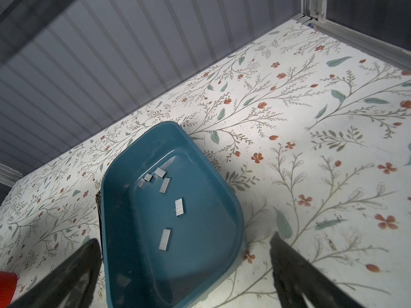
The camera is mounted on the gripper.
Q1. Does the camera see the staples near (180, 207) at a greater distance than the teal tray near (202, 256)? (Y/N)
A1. Y

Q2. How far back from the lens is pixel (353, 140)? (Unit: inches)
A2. 9.0 inches

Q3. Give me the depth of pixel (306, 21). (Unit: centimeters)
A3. 43.2 centimeters

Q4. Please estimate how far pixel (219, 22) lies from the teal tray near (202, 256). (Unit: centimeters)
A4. 49.9 centimeters

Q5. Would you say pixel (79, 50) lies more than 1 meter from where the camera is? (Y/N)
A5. N

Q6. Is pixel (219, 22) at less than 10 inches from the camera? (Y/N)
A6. N

